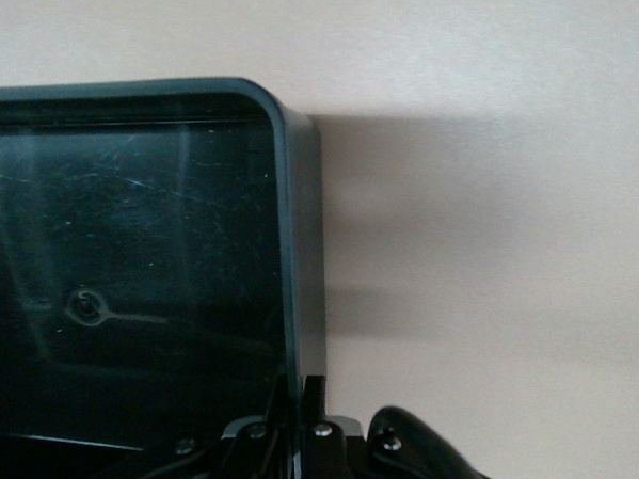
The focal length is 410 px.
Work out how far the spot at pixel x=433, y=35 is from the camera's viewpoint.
189 mm, roughly.

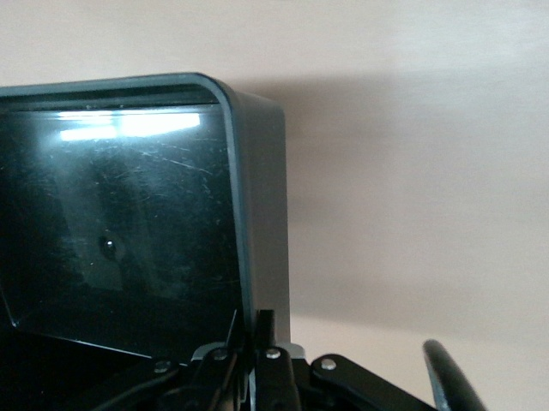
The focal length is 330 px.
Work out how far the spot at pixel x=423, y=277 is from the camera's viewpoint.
337 mm, roughly.

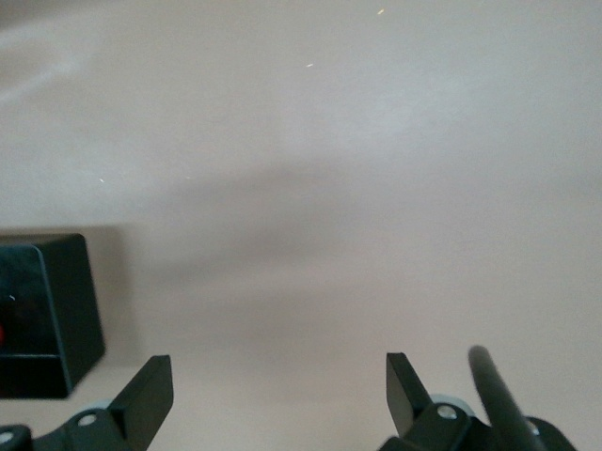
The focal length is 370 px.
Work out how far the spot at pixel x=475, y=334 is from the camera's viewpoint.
564 mm, roughly.

